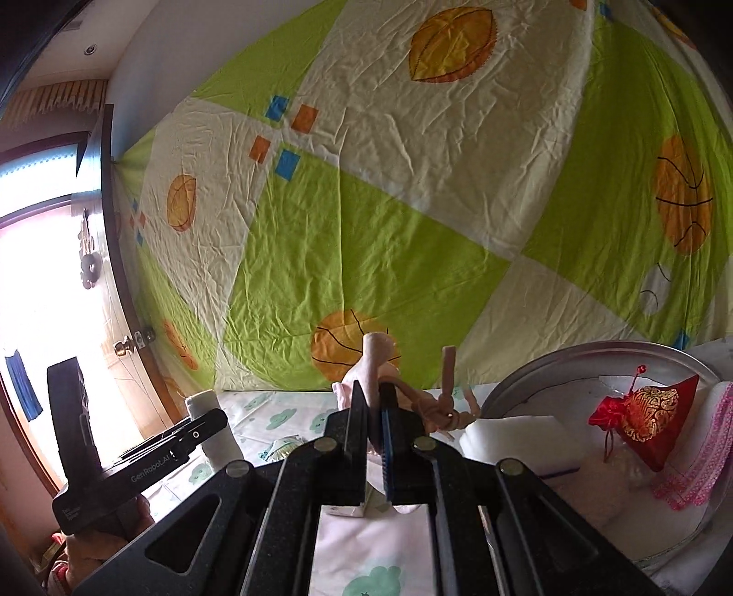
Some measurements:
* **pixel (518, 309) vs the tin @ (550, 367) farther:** pixel (518, 309)
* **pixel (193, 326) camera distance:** 579 mm
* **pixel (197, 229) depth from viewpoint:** 462 mm
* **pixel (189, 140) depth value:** 403 mm
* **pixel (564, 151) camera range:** 219 mm
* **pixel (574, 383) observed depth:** 275 mm
